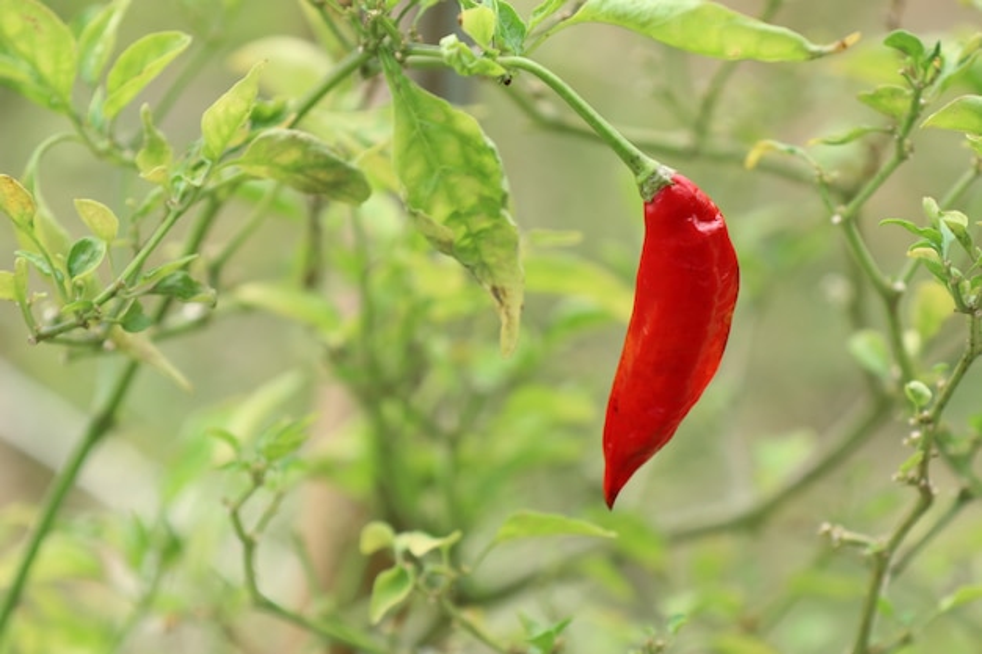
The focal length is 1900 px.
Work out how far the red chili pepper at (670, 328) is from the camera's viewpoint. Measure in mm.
303
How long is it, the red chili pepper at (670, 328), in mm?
52
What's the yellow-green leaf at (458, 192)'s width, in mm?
16
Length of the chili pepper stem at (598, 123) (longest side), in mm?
45
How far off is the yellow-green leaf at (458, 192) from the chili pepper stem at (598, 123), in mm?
34
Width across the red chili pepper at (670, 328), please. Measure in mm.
15
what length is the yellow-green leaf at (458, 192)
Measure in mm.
51
